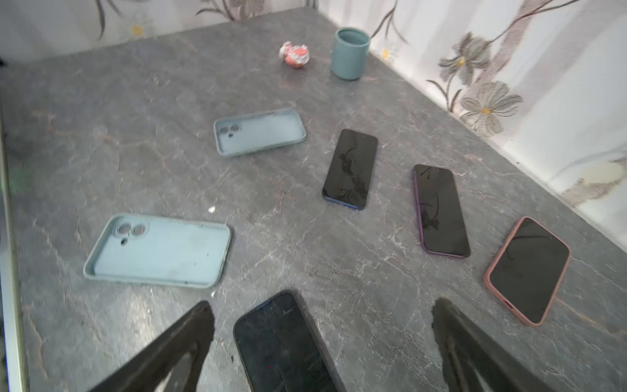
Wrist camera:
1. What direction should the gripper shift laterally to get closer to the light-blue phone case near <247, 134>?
left
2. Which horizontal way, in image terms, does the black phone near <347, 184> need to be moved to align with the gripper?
left
